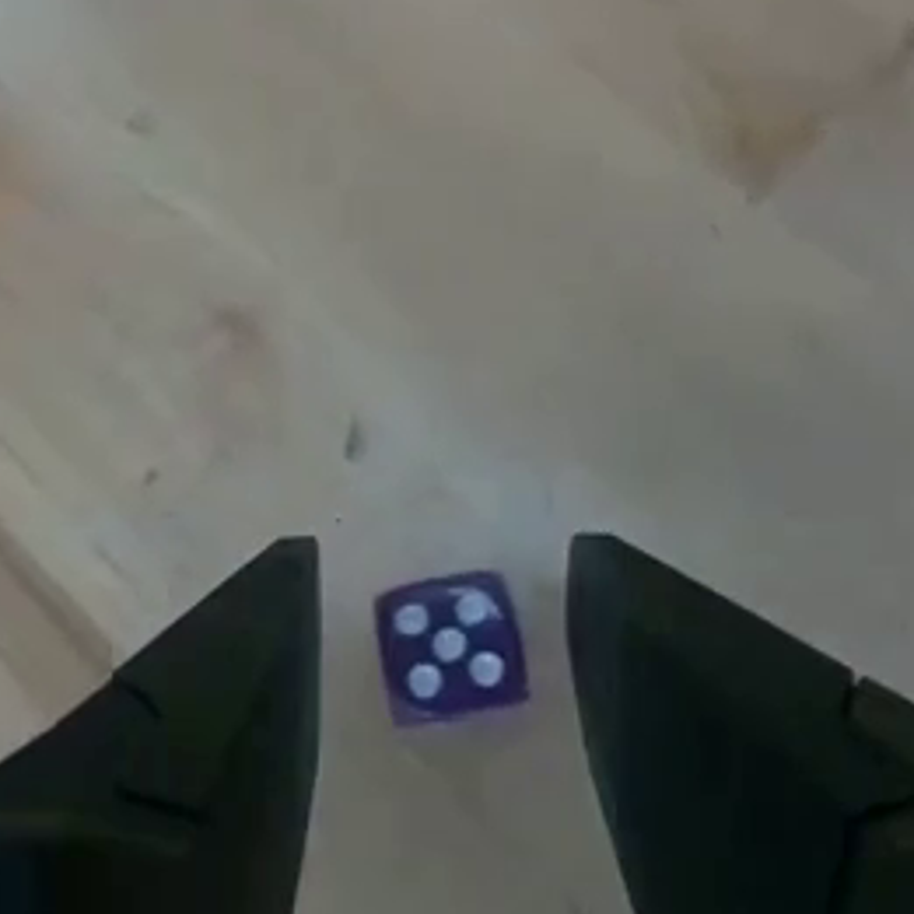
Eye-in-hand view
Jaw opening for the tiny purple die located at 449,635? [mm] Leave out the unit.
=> 14
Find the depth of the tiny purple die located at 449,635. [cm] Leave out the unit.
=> 11.7
